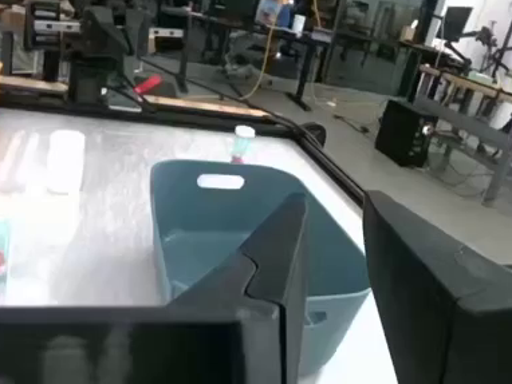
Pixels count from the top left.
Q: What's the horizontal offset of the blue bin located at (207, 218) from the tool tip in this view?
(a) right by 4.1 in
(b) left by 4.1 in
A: (b) left by 4.1 in
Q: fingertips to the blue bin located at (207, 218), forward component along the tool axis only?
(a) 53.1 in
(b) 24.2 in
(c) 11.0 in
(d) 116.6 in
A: (c) 11.0 in
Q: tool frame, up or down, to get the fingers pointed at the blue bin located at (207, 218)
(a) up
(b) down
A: (b) down
